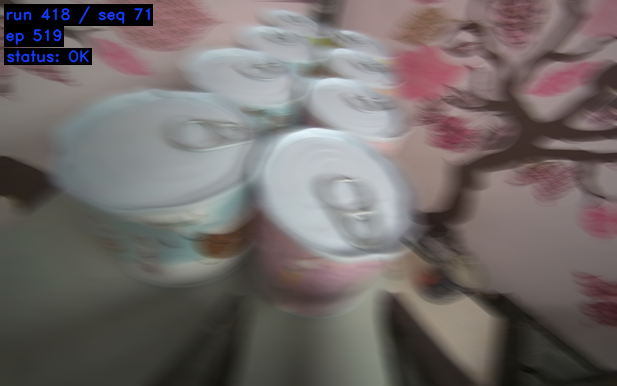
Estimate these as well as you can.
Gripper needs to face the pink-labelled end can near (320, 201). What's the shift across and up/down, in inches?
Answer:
For the TCP to aim directly at the pink-labelled end can near (320, 201), the required in-plane correction is 0.2 inches right and 1.7 inches up.
